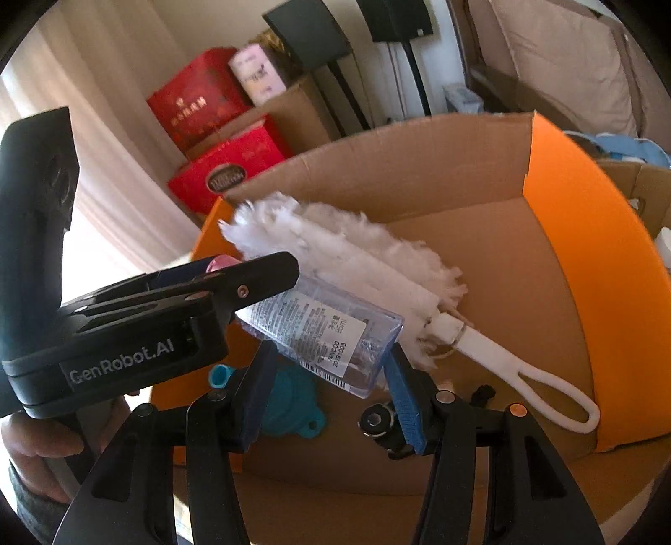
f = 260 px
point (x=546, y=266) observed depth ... 153 mm.
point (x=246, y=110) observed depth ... 522 mm.
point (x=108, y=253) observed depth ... 354 mm.
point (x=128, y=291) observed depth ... 117 mm.
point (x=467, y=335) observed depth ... 131 mm.
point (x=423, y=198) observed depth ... 221 mm.
